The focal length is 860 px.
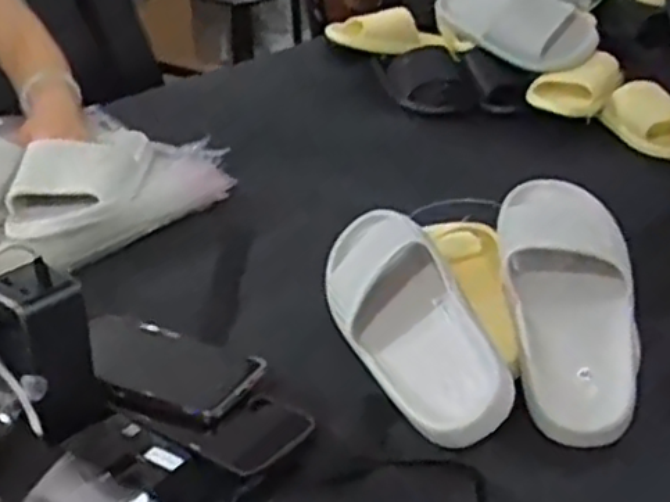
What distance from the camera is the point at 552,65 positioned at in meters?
1.27

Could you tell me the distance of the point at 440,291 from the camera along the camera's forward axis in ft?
2.29

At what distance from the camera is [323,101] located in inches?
63.28

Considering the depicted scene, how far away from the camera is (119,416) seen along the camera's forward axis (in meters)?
0.61

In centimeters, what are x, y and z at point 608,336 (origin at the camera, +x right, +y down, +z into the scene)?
(22.1, 6.9, 68.5)

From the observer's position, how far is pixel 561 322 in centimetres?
69.0

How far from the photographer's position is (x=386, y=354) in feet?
2.29

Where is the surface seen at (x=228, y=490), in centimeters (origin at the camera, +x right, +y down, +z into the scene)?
(-6.9, 15.4, 55.6)

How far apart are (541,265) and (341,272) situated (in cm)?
18.2

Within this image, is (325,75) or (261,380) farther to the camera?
(325,75)

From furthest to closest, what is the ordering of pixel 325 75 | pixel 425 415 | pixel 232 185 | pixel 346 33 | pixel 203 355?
pixel 325 75 → pixel 346 33 → pixel 232 185 → pixel 203 355 → pixel 425 415

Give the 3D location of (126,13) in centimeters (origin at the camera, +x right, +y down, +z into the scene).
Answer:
(-47.5, -54.4, 198.4)

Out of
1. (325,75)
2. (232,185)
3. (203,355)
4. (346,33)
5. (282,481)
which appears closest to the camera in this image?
(282,481)

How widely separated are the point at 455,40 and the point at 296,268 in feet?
2.47

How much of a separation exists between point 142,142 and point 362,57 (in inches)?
21.59

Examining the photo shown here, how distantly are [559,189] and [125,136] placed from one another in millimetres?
553

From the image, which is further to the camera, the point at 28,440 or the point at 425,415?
the point at 425,415

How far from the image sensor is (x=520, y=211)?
31.78 inches

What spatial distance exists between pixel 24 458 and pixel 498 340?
1.249ft

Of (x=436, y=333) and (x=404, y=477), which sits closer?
(x=404, y=477)

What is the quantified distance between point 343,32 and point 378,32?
6.3 centimetres

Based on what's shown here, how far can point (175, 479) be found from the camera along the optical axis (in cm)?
55.8

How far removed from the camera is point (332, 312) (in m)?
0.77
